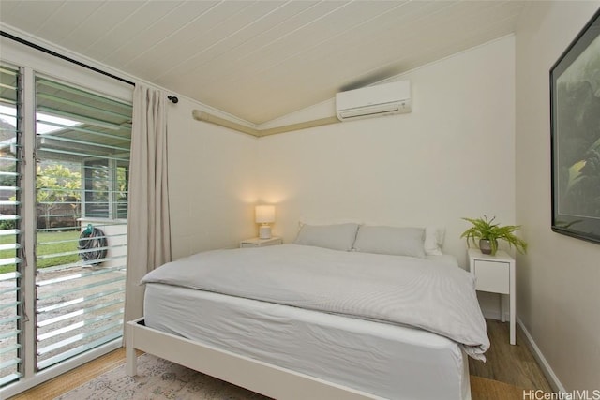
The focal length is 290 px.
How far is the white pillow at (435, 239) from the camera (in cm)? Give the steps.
Edge pixels: (434, 226), (434, 255)
Real size ≈ 28.2 cm
Size in the image = 255 - 226 = 29 px
Distance from the camera = focal length × real size / size in the image = 290 × 28.2 / 29 = 282.0 cm
